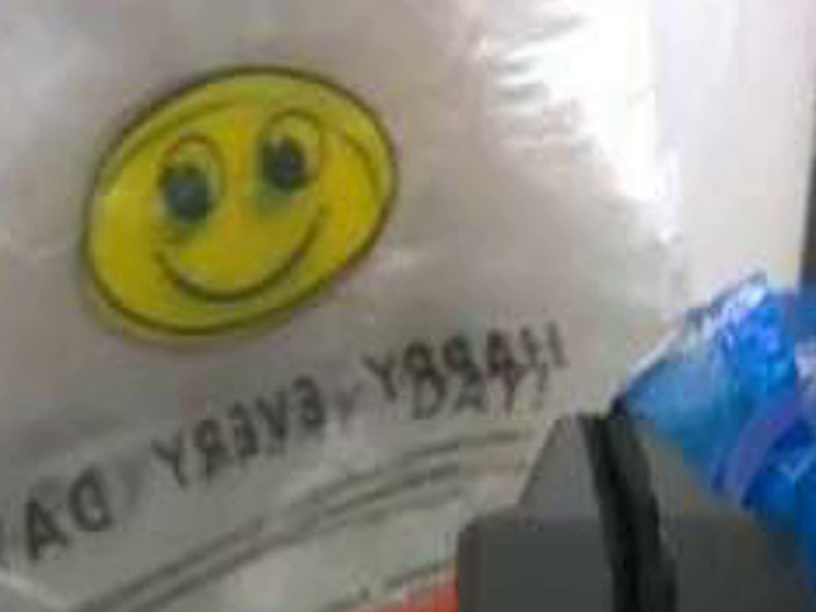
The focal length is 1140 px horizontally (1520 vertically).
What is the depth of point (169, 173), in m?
0.348
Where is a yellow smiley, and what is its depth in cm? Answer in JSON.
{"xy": [246, 194], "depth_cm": 36.8}
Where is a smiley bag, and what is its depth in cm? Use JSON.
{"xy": [113, 36], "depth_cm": 32.9}
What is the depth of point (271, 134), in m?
0.370
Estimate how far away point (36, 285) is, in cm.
32.2
